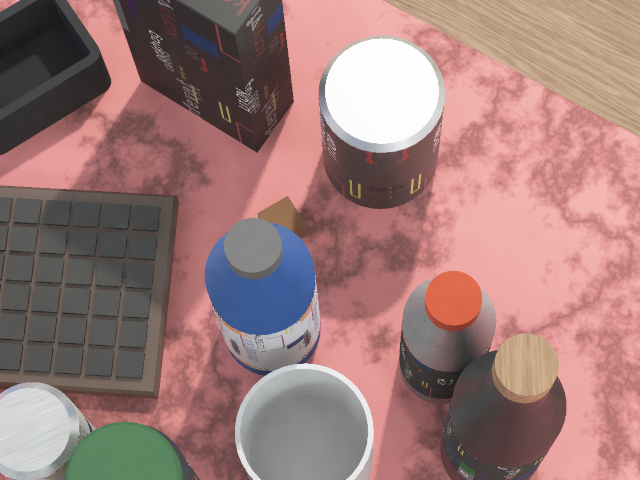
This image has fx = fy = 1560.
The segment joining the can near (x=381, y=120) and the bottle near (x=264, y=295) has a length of 14 centimeters.
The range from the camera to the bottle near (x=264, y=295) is 83 centimeters.
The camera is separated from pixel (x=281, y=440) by 95 centimeters.
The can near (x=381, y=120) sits 90 centimeters from the camera.
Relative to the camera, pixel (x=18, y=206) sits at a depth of 99 centimeters.
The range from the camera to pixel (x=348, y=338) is 97 centimeters.
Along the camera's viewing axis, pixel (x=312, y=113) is 102 centimeters out.
